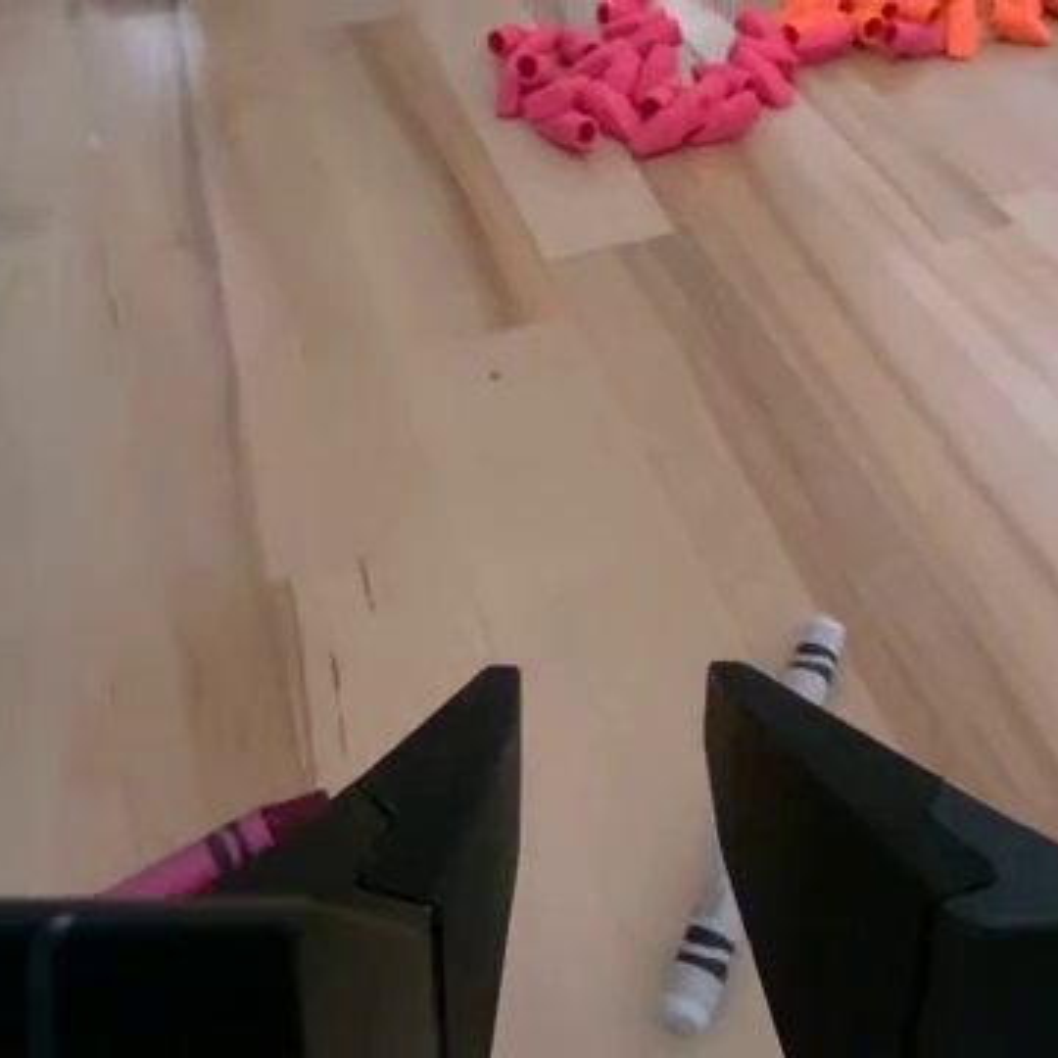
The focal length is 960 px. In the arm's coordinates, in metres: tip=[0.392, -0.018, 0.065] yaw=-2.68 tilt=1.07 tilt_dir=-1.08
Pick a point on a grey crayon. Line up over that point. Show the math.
Grey crayon: pixel (700, 977)
Going straight down, the gripper lands at: (616, 915)
Error right in the picture: about 0.013 m
Error up in the picture: about -0.011 m
Picture right, in the arm's axes = (cos(yaw), sin(yaw)) = (cos(-2.68), sin(-2.68)) = (-0.895, -0.445)
Picture up, in the arm's axes = (-sin(yaw), cos(yaw)) = (0.445, -0.895)
Move = error right * picture right + error up * picture up = 0.013 * (-0.895, -0.445) + (-0.011) * (0.445, -0.895) = (-0.017, 0.004) m
New position = tip + move = (0.392, -0.018) + (-0.017, 0.004) = (0.375, -0.014) m
Length of the move = sqrt((-0.017)^2 + 0.004^2) = 0.017 m
Lined up to begin with (within 0.02 m)? 0.017 < 0.02, so yes
